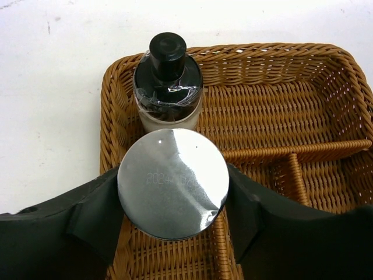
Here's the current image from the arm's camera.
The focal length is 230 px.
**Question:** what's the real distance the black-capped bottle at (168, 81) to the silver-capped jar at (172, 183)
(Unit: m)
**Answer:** roughly 0.087 metres

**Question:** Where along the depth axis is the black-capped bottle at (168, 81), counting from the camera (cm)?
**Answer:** It's 17.0 centimetres away.

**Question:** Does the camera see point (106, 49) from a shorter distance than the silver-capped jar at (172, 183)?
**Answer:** no

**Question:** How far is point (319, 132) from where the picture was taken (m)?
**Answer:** Somewhere near 0.290 metres.

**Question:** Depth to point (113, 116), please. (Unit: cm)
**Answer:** Approximately 23.2 centimetres.

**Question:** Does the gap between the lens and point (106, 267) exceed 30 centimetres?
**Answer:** no

